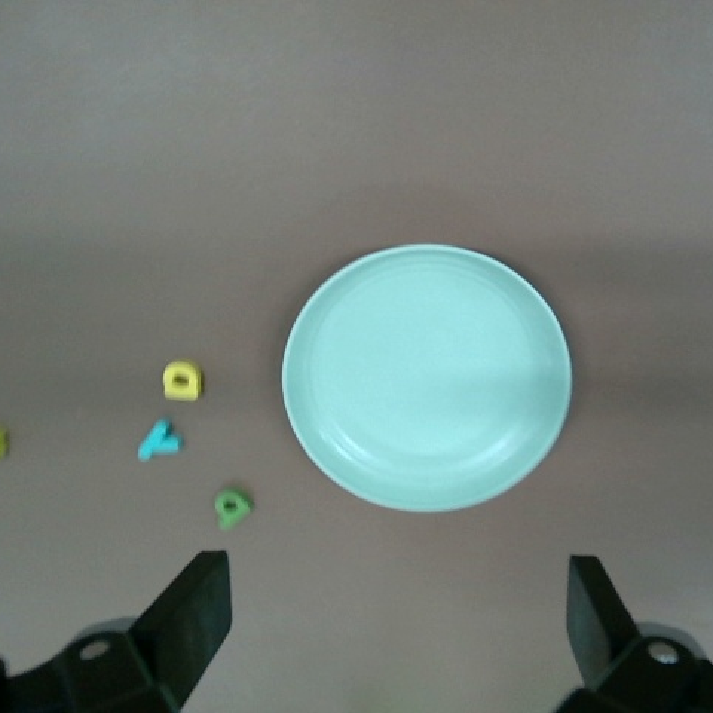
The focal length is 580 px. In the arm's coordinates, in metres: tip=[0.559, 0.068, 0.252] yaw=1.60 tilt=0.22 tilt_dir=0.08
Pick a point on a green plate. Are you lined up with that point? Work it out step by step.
Green plate: pixel (427, 379)
Where the gripper would land: (418, 327)
Error right in the picture ≈ 0.005 m
Error up in the picture ≈ -0.039 m
Picture right, in the arm's axes = (cos(yaw), sin(yaw)) = (cos(1.60), sin(1.60)) = (-0.029, 1.000)
Picture up, in the arm's axes = (-sin(yaw), cos(yaw)) = (-1.000, -0.029)
Move = error right · picture right + error up · picture up = 0.005 · (-0.029, 1.000) + (-0.039) · (-1.000, -0.029) = (0.039, 0.006) m
Goal = tip + move = (0.559, 0.068) + (0.039, 0.006) = (0.598, 0.074) m
Distance to move = √(0.039² + 0.006²) = 0.039 m
Lined up (within 0.02 m)? 0.039 ≥ 0.02, so no
